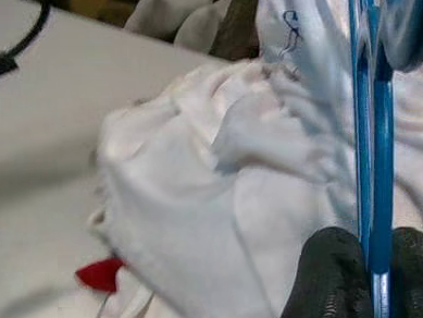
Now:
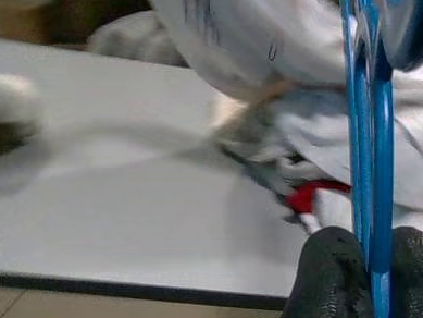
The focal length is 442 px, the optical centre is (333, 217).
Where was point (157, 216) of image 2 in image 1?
out of view
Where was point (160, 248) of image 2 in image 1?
out of view
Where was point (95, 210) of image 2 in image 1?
out of view
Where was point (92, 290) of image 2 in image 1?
out of view
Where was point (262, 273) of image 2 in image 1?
out of view
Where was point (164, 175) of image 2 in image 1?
out of view
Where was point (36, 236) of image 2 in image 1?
out of view
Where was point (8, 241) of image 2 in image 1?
out of view
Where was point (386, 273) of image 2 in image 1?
on the gripper
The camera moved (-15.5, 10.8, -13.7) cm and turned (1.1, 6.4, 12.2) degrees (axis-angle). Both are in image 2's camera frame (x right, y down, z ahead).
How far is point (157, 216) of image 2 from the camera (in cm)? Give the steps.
In image 1: out of view, so can't triangulate
Estimated depth ≈ 39.4 cm
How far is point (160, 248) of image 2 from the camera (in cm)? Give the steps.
In image 1: out of view, so can't triangulate
Estimated depth ≈ 35.4 cm
